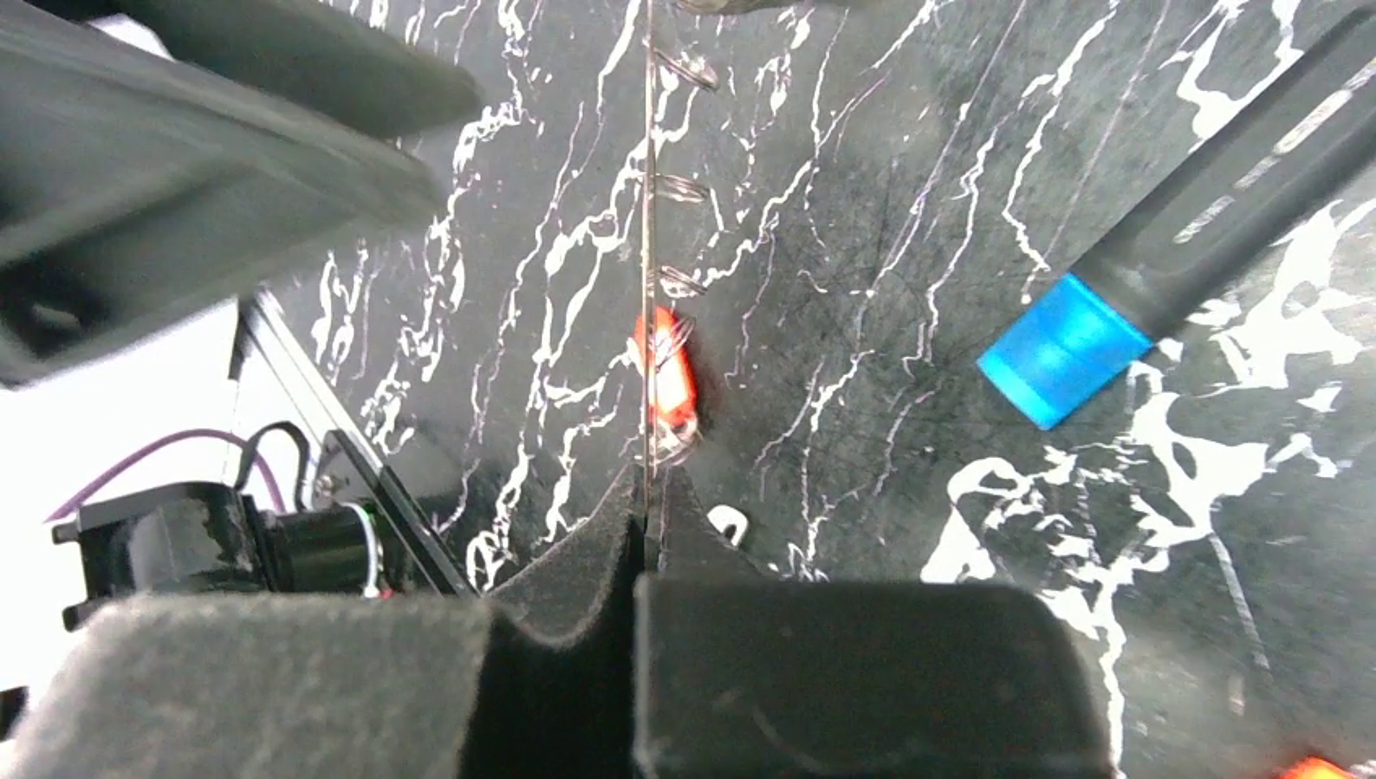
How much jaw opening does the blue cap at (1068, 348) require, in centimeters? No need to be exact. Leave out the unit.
3
